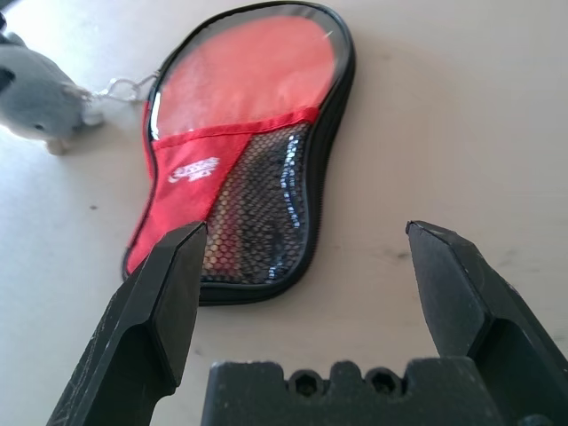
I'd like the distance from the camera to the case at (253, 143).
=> about 255 millimetres
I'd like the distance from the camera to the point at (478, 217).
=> about 194 millimetres
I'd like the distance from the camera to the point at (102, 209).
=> about 286 millimetres
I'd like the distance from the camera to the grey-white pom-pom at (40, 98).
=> about 302 millimetres
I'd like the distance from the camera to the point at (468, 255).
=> about 93 millimetres
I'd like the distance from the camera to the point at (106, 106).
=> about 373 millimetres
